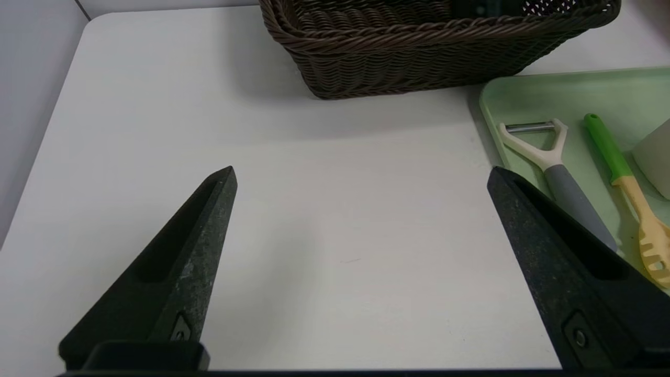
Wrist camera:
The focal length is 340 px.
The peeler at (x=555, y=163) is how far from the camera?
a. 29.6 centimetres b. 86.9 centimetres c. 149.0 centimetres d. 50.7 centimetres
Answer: a
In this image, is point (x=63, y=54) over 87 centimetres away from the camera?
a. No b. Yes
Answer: a
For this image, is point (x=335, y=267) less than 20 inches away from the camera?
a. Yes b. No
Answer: a
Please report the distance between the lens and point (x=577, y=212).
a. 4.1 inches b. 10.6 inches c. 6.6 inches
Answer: b
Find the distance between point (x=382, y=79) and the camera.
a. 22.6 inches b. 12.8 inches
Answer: b
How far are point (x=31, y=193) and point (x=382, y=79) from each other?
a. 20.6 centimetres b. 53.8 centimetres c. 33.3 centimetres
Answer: c
